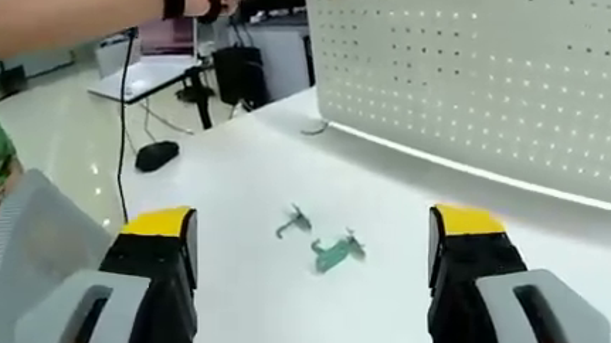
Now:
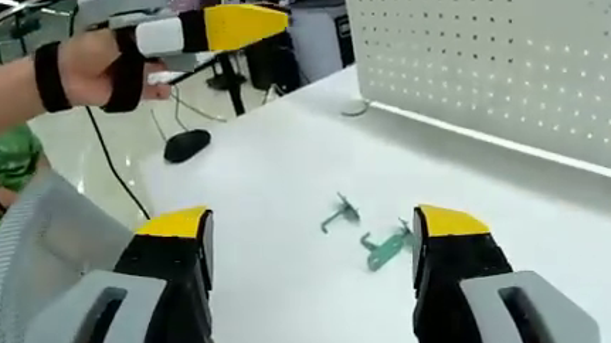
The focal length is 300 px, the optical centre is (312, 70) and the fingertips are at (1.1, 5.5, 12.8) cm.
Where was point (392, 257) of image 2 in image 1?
[339, 261]
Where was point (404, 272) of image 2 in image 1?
[352, 277]
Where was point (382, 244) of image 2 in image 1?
[328, 249]
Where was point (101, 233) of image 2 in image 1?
[82, 235]
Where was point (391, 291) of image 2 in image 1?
[341, 293]
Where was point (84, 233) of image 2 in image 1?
[66, 234]
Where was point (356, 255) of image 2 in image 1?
[307, 259]
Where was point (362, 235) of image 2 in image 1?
[312, 242]
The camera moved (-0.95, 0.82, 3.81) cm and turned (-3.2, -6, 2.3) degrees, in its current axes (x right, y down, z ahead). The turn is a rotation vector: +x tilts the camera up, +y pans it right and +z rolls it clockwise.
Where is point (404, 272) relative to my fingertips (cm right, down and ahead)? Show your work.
Match in image 1: (352, 277)
Lens distortion: too large to triangulate
Estimated depth ≈ 22.3 cm
Right of the camera ≈ 8.6 cm
Down from the camera ≈ 18.9 cm
From the fingertips = (right, down, depth) - fingertips = (8.6, 18.9, 22.3) - (1.1, 5.5, 12.8) = (7.5, 13.4, 9.5) cm
Is that point where the fingertips would close? no
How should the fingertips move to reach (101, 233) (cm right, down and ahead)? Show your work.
Match in image 1: (82, 235)
Lens distortion: too large to triangulate
Estimated depth ≈ 21.4 cm
Right of the camera ≈ -21.4 cm
Down from the camera ≈ 16.6 cm
From the fingertips = (right, down, depth) - fingertips = (-21.4, 16.6, 21.4) - (1.1, 5.5, 12.8) = (-22.5, 11.1, 8.6) cm
Is that point where the fingertips would close? no
